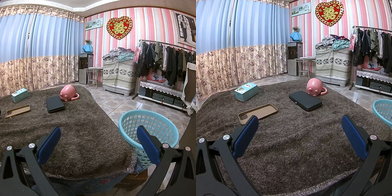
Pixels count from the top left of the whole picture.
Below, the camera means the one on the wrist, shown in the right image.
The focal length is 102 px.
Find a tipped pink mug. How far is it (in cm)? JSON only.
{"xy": [314, 87], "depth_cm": 46.5}
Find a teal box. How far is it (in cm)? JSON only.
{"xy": [246, 91], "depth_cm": 43.2}
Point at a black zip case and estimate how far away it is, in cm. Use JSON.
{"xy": [305, 100], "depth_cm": 41.6}
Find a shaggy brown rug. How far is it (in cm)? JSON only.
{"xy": [291, 139], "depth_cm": 23.2}
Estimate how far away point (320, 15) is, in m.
2.303
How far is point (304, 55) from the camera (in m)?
3.027
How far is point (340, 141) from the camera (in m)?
0.222
